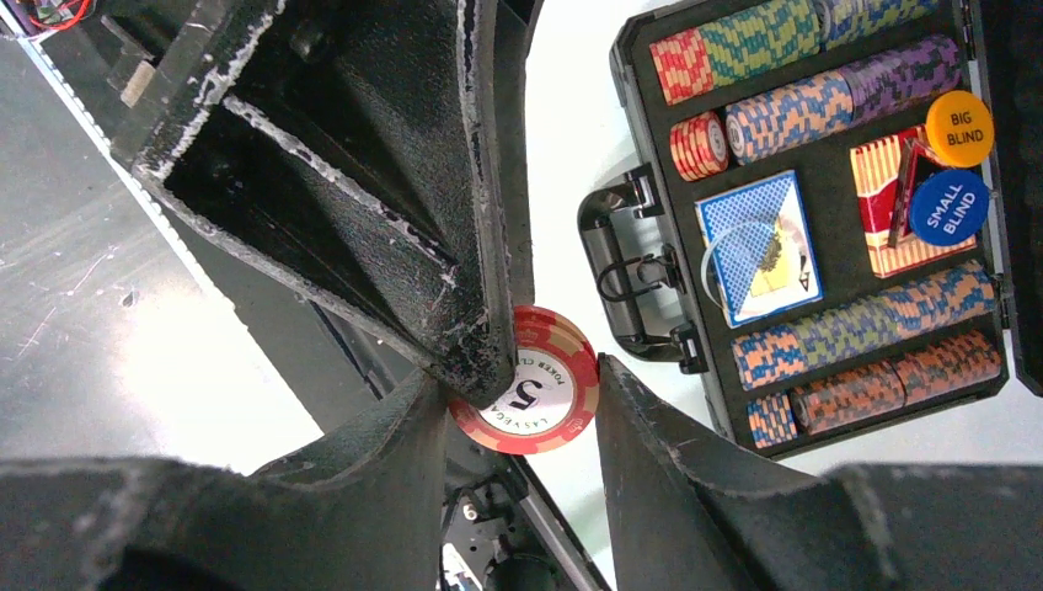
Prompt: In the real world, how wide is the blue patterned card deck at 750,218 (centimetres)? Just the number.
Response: 6.7

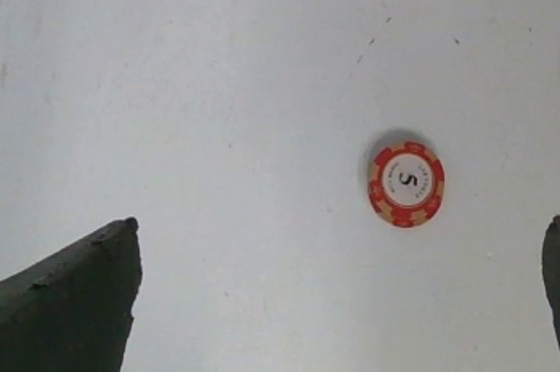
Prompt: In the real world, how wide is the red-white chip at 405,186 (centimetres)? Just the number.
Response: 4.0

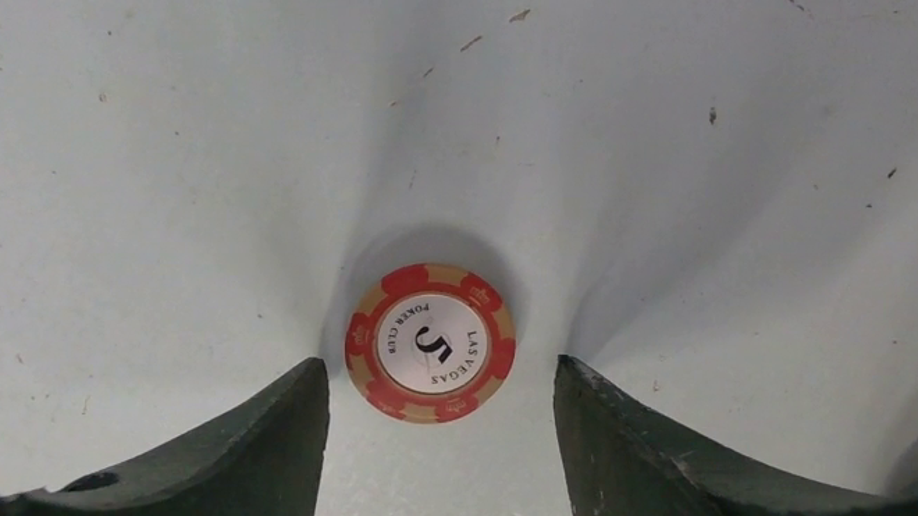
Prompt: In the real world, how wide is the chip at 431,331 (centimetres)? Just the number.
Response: 4.1

